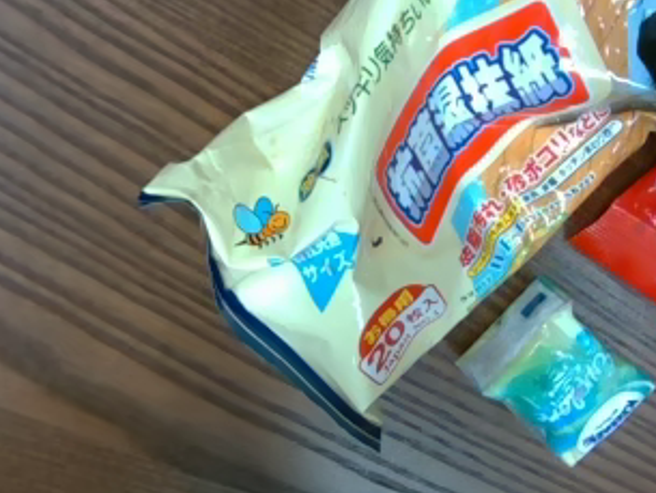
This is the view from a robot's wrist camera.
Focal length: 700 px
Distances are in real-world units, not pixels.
distance from the point at (485,18) to the point at (355,489): 21 cm
the point at (147,448) vs the point at (485,18) closest: the point at (485,18)
Euclidean distance the point at (403,199) to the point at (295,472): 14 cm
